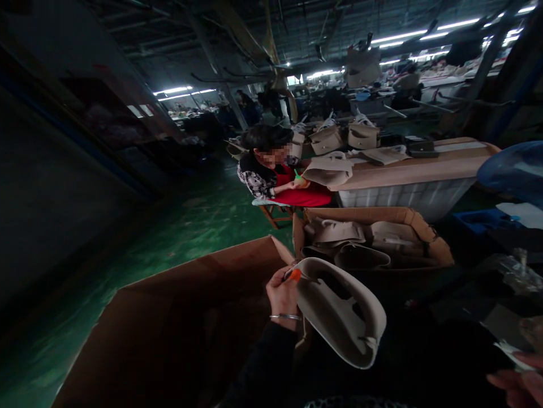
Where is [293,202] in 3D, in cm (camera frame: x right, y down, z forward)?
(13.7, -1.4, 105.1)

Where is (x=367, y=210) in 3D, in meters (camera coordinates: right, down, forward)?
(0.578, 0.054, 0.983)

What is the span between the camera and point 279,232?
1.44 m

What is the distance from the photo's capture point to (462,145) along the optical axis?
0.91 metres

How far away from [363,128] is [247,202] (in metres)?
1.38

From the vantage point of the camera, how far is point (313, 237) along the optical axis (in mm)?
1036

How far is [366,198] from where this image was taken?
959 mm

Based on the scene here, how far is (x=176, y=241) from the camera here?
1.74 m

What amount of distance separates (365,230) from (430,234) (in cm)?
32.5

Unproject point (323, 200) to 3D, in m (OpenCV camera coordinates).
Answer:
(0.320, -0.032, 1.052)

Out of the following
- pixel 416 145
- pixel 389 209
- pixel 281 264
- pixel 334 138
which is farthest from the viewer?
pixel 334 138

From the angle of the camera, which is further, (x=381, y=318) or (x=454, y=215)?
(x=454, y=215)

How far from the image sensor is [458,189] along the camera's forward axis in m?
0.83

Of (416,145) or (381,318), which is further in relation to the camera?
(416,145)

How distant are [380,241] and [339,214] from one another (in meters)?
0.30

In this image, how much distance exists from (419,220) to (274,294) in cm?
87.1

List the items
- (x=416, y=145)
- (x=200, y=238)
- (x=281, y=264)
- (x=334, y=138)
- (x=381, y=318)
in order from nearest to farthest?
1. (x=381, y=318)
2. (x=281, y=264)
3. (x=416, y=145)
4. (x=334, y=138)
5. (x=200, y=238)

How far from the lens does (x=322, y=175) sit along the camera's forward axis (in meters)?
0.95

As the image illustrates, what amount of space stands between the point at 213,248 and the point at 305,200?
3.346 feet

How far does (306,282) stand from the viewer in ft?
1.59

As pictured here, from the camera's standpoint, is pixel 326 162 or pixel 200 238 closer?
pixel 326 162

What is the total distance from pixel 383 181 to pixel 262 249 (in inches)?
29.90

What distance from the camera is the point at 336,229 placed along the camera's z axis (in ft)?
3.17
